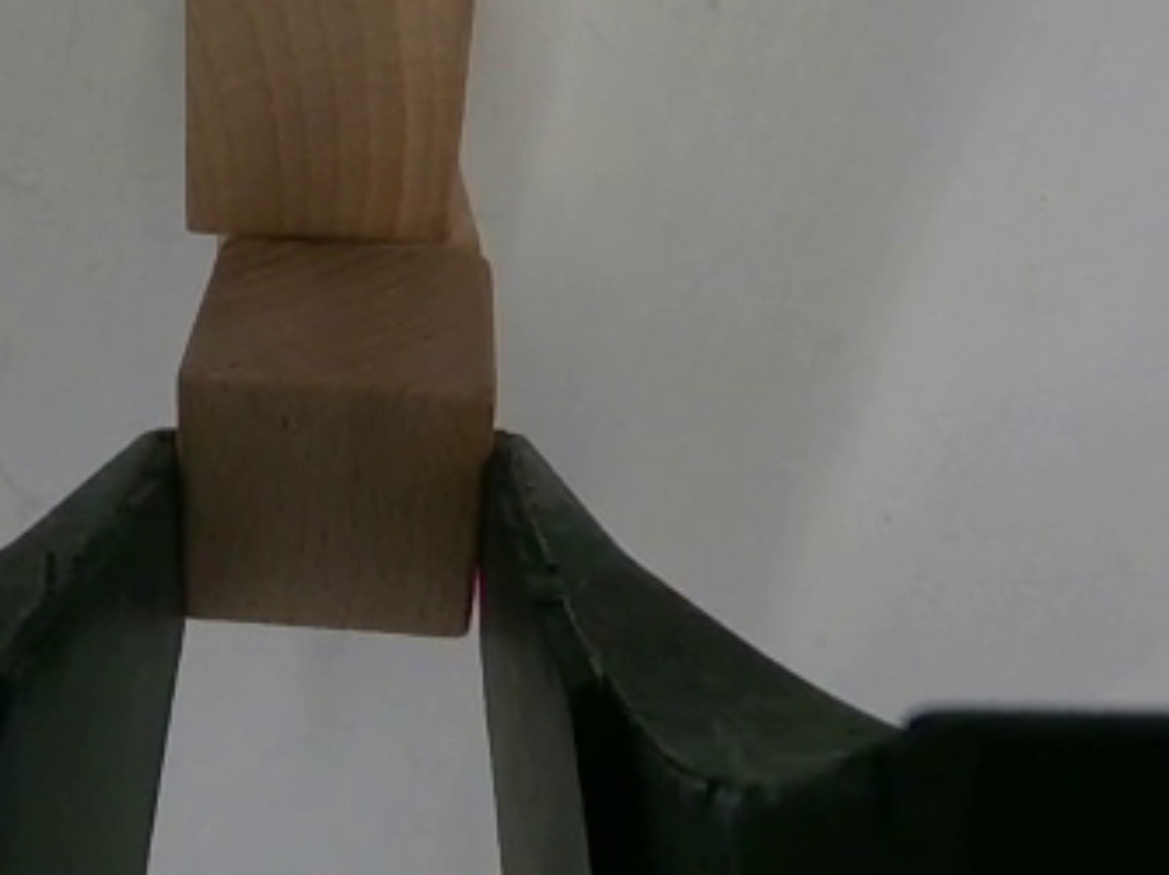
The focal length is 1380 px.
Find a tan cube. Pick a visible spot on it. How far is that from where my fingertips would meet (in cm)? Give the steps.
Where the fingertips would meet: at (333, 458), depth ≈ 14.9 cm
Tan cube: at (341, 362), depth ≈ 13.5 cm
Forward = object depth - fingertip depth = 13.5 - 14.9 = -1.4 cm
Right of the fingertips ≈ 0.1 cm
Down from the fingertips ≈ -1.1 cm
Total distance = sqrt(forward^2 + right^2 + down^2) = sqrt((-1.4)^2 + 0.1^2 + (-1.1)^2) = 1.8 cm
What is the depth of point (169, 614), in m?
0.132
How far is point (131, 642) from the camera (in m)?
0.114
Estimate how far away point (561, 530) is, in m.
0.111
